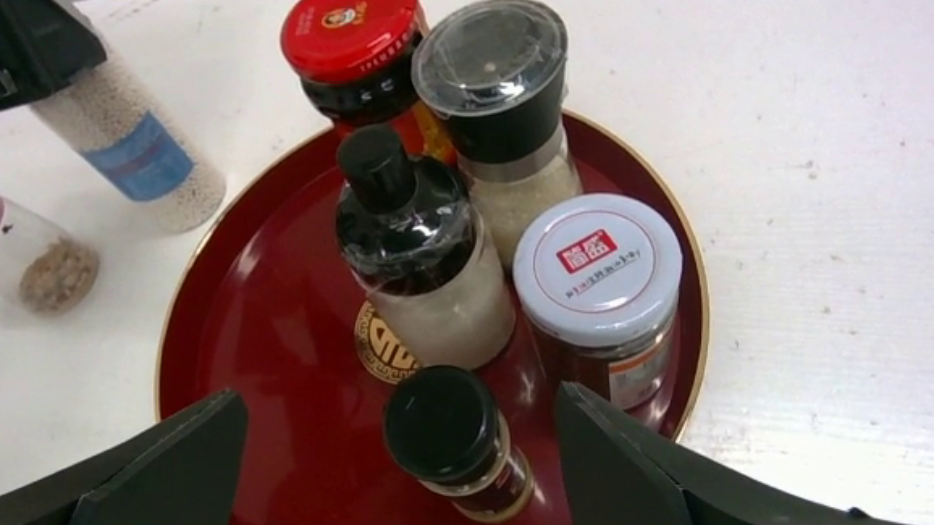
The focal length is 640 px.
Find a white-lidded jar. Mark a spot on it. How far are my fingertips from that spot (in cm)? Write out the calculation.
Where the fingertips would meet: at (398, 401), depth: about 14.9 cm
White-lidded jar: at (598, 264), depth: about 23.6 cm
Ahead = object depth - fingertip depth = 23.6 - 14.9 = 8.7 cm
Right of the fingertips: about 7.1 cm
Down from the fingertips: about -4.0 cm
Total distance = sqrt(ahead^2 + right^2 + down^2) = sqrt(8.7^2 + 7.1^2 + (-4.0)^2) = 11.9 cm
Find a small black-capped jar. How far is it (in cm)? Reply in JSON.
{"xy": [446, 433], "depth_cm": 21.3}
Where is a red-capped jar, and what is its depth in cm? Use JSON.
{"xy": [354, 31], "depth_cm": 27.4}
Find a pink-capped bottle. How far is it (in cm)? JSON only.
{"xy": [5, 244], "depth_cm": 40.0}
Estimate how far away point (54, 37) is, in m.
0.30
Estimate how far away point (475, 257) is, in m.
0.27
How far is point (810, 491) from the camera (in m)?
0.27
